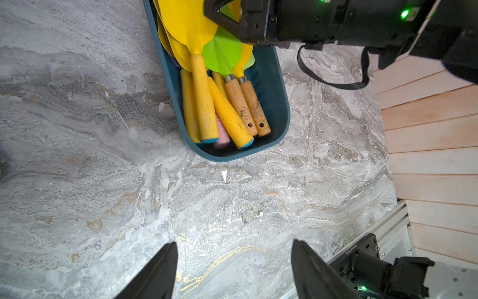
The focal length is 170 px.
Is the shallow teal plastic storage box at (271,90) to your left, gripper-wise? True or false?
false

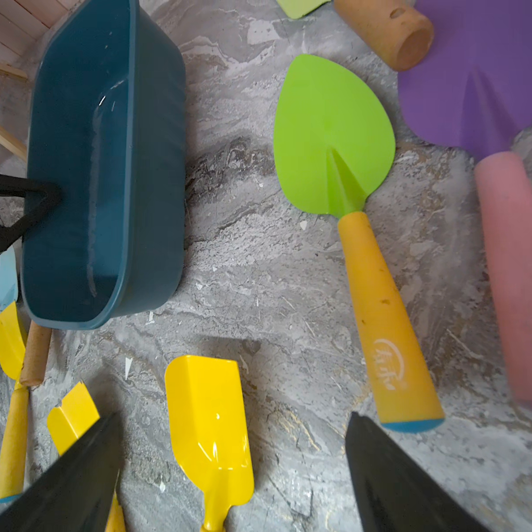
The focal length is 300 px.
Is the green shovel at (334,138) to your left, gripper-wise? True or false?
false

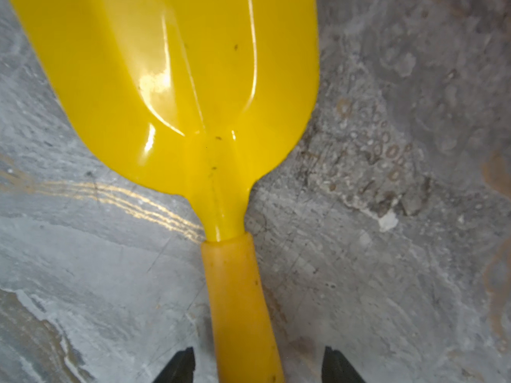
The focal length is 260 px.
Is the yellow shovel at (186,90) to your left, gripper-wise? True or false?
true

